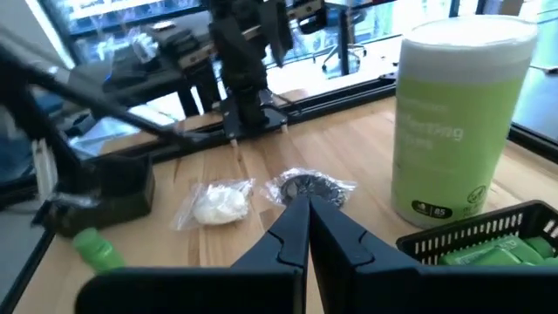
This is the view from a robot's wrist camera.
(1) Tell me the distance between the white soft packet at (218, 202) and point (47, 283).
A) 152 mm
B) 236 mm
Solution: B
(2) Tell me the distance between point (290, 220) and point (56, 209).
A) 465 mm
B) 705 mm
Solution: A
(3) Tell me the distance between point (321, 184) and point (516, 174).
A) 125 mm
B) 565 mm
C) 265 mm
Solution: C
